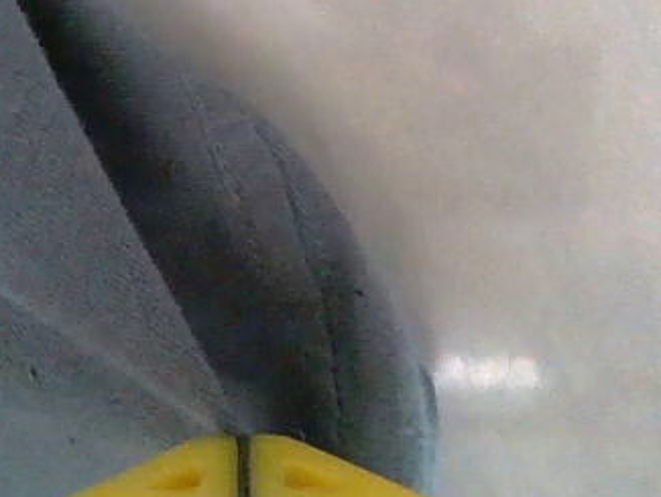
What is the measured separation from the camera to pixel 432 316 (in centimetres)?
12.6

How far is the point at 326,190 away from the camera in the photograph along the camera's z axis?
0.119m

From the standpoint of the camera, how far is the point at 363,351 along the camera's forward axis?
12.0 cm

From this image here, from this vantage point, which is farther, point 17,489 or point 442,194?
point 17,489

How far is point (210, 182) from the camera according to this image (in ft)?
0.379

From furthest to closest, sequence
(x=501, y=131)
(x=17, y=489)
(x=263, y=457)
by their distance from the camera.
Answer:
(x=17, y=489) > (x=501, y=131) > (x=263, y=457)

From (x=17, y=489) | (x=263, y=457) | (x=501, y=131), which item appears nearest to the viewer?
(x=263, y=457)

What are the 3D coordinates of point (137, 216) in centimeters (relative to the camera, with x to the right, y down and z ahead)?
(-3.0, -0.5, 12.0)

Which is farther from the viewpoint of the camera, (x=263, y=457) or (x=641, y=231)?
(x=641, y=231)

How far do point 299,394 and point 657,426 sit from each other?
54 millimetres

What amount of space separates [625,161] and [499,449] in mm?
50

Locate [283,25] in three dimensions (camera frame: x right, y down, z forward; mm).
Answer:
(-7, -31, 110)

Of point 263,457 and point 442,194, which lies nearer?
point 263,457

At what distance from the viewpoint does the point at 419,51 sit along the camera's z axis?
110 mm

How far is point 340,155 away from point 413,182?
11 millimetres

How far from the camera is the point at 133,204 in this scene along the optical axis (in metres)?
0.119

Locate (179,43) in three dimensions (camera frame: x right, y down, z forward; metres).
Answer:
(-0.022, -0.029, 0.112)

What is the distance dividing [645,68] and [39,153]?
83 mm

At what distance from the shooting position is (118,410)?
13.0 centimetres

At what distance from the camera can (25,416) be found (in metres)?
0.136

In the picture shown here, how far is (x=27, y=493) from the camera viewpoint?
14.5 cm

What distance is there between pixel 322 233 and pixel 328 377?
0.071ft

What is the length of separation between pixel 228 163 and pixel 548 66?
0.149 feet
